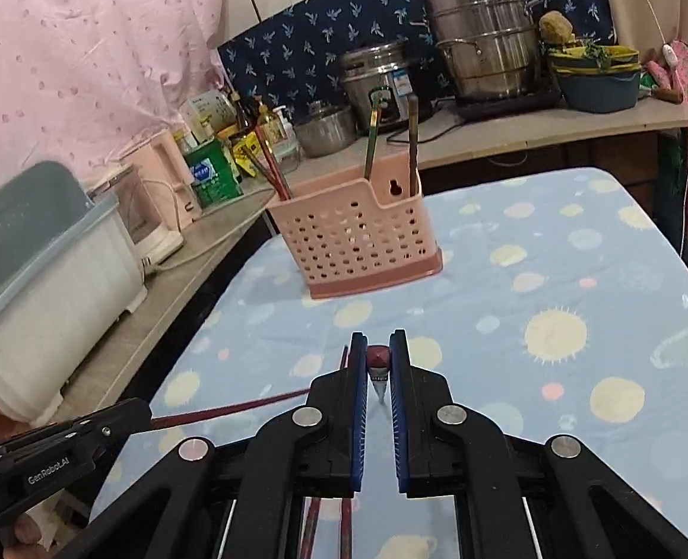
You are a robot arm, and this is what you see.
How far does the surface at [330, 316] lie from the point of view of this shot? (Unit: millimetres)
464 mm.
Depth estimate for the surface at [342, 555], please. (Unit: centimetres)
21.6 cm.
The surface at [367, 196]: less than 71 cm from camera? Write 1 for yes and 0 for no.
1
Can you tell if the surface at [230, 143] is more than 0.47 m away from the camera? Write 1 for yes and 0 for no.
1
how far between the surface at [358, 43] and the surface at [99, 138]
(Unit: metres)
0.896 m.
